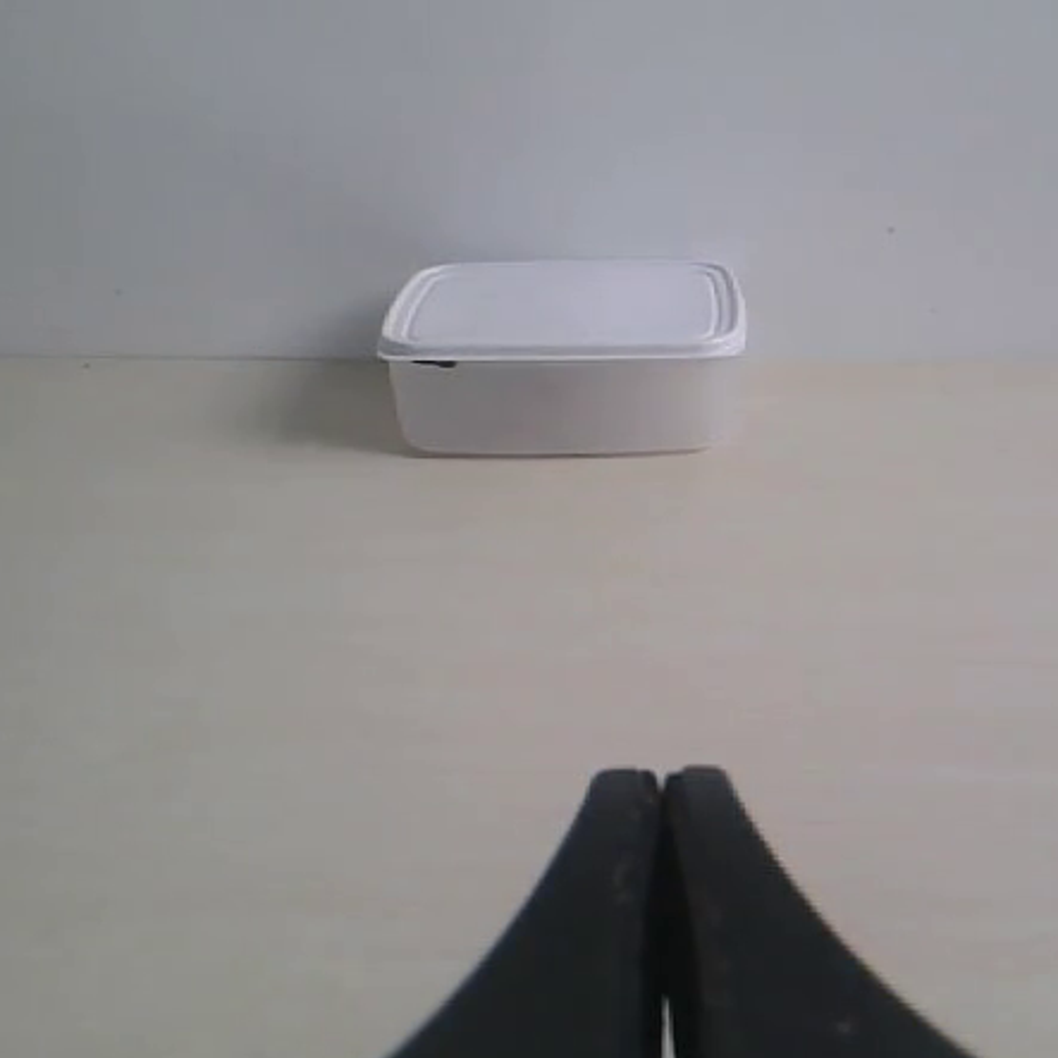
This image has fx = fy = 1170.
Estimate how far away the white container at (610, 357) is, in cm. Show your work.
Physical size ≈ 17.0 cm
Opposite edges: (385, 358), (736, 358)
Size in the image = 736 − 385 = 351 px
Distance from the camera = focal length × physical size / size in the image = 1170 × 17.0 / 351 = 56.7 cm
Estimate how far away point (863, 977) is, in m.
0.079
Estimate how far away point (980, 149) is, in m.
0.617
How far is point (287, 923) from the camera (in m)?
0.345
